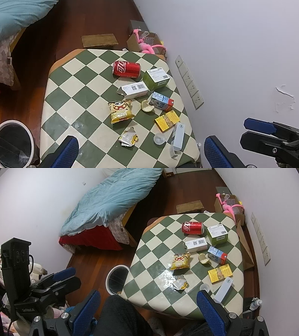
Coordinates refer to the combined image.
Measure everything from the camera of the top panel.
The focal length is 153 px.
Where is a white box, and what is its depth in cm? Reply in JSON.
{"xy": [134, 90], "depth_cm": 59.0}
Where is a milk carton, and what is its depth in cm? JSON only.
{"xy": [160, 101], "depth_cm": 58.1}
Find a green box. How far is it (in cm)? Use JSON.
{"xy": [156, 78], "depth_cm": 62.6}
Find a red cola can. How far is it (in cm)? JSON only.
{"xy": [127, 68], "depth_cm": 61.8}
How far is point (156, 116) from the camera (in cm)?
59.2
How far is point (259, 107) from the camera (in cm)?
56.5
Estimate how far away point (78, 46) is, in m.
1.320
